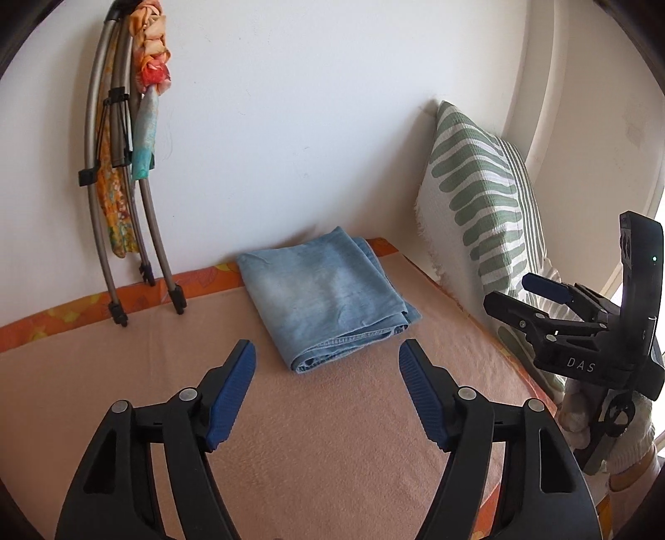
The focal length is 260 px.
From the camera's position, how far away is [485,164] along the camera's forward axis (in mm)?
474

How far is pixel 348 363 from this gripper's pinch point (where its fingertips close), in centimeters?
25.9

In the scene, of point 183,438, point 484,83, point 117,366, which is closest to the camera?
point 183,438

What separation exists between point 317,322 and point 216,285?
19.7 cm

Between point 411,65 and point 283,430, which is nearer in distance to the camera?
point 283,430

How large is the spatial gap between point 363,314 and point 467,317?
0.286m

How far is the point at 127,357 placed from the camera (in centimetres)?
28.5

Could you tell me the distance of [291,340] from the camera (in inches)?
13.15

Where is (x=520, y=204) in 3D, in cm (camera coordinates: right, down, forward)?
(59.1, -22.0, 59.9)

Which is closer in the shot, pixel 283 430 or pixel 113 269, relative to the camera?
pixel 283 430

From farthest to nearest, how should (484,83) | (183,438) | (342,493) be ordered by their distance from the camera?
(484,83), (342,493), (183,438)

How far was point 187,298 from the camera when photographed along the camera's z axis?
38.8 centimetres

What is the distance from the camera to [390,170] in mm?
535

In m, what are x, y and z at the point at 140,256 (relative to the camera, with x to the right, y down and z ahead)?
(-0.302, -0.032, 0.333)

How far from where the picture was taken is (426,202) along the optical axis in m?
0.596

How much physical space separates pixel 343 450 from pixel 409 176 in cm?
58.9

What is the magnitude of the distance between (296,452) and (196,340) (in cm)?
21.4

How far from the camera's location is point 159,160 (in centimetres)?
28.4

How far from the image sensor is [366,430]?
0.298 m

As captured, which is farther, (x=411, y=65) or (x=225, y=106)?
(x=411, y=65)

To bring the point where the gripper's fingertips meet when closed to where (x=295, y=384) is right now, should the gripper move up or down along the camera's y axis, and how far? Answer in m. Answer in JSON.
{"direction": "down", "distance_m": 0.115}

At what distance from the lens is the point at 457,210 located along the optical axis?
1.753ft

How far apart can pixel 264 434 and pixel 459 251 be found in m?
0.545

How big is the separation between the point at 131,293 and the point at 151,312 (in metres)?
0.068

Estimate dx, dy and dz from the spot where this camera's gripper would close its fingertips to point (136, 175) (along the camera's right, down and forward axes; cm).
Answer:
(-17.3, -12.6, 4.0)

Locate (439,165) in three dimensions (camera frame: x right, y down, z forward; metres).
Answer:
(0.269, -0.268, 0.535)

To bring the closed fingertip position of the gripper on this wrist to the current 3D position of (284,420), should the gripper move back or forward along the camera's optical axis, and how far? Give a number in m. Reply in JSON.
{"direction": "forward", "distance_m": 0.159}
